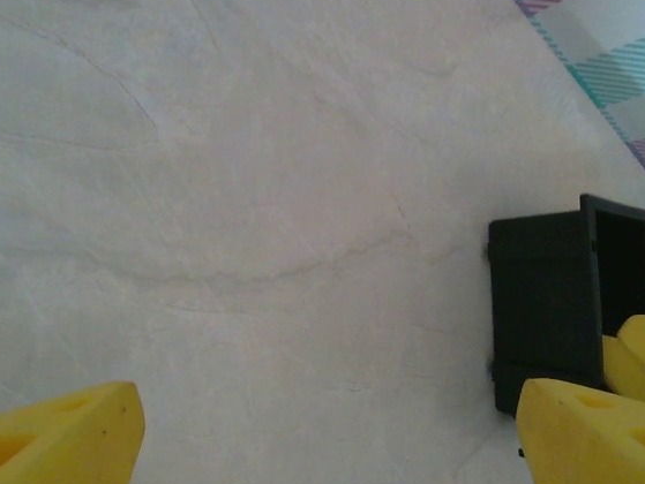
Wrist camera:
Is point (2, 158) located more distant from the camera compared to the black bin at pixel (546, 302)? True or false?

False

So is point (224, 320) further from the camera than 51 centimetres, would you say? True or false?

False

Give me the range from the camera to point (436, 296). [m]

0.314 metres

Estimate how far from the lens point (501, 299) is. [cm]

34.2 centimetres

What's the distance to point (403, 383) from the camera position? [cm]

28.8 centimetres

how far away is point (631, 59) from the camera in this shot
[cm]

47.5 centimetres

